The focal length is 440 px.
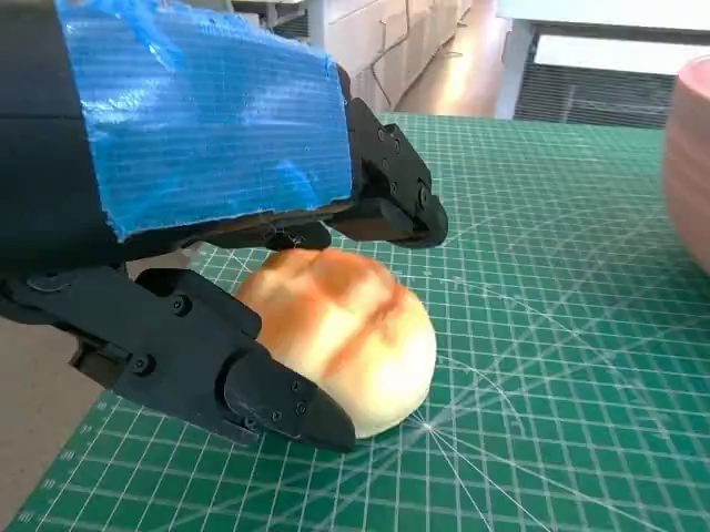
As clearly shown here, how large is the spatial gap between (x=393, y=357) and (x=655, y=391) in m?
0.12

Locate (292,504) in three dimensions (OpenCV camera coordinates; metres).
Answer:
(-0.019, 0.075, 0.137)

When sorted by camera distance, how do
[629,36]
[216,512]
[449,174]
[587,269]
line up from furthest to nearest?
1. [629,36]
2. [449,174]
3. [587,269]
4. [216,512]

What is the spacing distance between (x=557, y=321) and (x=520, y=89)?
1.06 metres

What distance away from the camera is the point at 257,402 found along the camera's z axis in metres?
0.09

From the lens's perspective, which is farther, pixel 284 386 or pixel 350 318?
pixel 350 318

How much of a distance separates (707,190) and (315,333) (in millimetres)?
183

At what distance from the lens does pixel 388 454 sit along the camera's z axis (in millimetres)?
151

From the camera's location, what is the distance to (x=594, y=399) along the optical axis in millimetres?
172

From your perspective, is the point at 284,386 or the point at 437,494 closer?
the point at 284,386

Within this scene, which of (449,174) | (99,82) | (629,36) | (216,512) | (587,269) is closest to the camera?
(99,82)

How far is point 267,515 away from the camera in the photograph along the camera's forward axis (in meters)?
0.13

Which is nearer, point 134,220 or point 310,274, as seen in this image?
point 134,220

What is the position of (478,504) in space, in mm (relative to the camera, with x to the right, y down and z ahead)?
(40, 76, 138)

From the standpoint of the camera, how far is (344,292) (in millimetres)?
140

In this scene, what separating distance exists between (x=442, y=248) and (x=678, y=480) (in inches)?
5.81

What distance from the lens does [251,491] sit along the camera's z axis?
0.14 metres

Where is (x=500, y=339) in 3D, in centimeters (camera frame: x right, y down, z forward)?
(6.7, 3.2, 19.6)

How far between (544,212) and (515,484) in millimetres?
199

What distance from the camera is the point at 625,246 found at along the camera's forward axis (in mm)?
261

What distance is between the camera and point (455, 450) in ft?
0.50

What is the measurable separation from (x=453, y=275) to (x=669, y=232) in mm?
157

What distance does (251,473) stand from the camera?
14.5 centimetres
